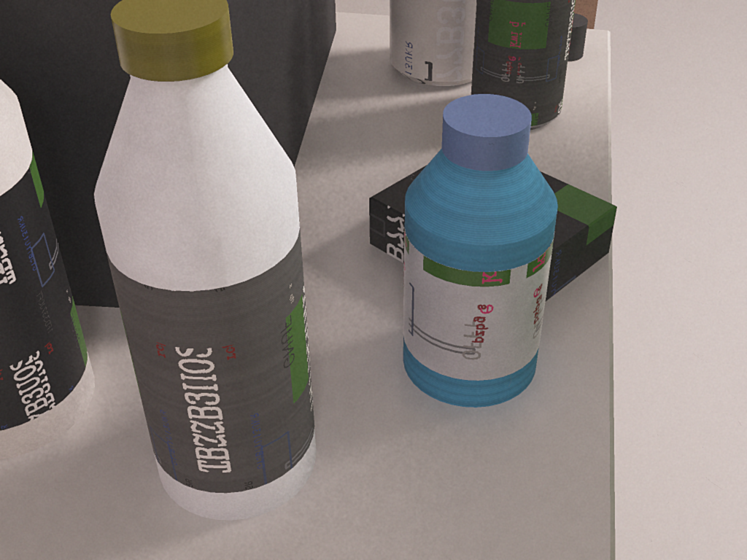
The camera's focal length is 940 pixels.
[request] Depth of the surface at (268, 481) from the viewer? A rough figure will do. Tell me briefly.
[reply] I'd estimate 323 millimeters.
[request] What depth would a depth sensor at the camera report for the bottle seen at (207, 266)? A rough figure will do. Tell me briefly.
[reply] About 260 millimeters.
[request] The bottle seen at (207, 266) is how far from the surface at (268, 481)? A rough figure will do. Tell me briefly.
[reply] roughly 97 millimeters
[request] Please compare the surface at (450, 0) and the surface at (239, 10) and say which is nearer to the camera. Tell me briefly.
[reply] That's the surface at (239, 10).
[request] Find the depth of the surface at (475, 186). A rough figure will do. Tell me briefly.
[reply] Depth: 319 millimeters.
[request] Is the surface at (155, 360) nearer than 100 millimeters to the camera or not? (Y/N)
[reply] N
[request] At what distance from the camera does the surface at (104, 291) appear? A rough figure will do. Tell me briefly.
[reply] Its depth is about 415 millimeters.
